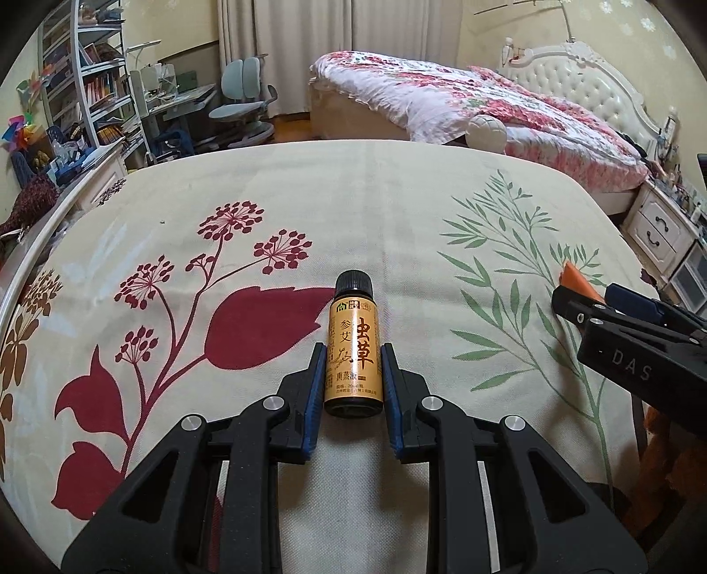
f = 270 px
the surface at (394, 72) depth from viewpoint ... 89.9 centimeters.
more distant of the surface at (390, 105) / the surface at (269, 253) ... The surface at (390, 105).
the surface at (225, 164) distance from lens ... 27.5 centimeters.
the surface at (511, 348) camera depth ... 12.6 centimeters.
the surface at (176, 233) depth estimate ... 19.1 centimeters.
